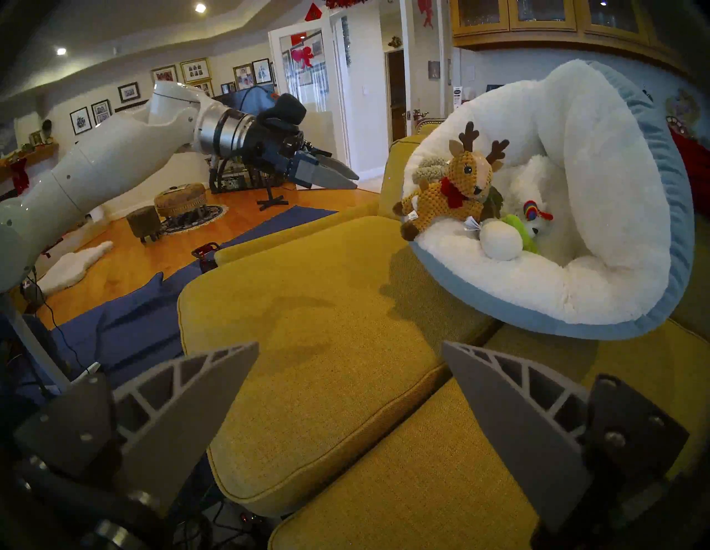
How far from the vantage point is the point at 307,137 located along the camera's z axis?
358.7 cm

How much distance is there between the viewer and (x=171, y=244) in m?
2.70

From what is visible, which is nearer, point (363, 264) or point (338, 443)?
point (338, 443)

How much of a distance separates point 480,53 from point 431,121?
2.459 feet

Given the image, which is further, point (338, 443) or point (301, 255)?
point (301, 255)

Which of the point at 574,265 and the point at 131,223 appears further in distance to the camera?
the point at 131,223

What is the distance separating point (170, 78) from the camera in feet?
11.86

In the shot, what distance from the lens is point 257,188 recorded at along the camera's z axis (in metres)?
4.20

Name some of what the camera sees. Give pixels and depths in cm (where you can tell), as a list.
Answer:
- brown reindeer [450, 192]: 40.9 cm
- round dog bed [599, 215]: 27.8 cm
- lime-green toy [516, 224]

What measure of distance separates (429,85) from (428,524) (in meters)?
2.48

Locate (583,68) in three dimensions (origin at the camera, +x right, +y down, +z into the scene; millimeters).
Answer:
(342, -299, 291)

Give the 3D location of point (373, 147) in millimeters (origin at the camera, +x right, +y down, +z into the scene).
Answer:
(320, -1730, 3644)

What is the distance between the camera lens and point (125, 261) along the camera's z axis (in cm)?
252.6

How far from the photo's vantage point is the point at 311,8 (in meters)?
2.66

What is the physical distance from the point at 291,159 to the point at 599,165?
387mm

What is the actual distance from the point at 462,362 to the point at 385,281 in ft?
1.47

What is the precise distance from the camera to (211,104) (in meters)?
0.35

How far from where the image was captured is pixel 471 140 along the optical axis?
374 millimetres
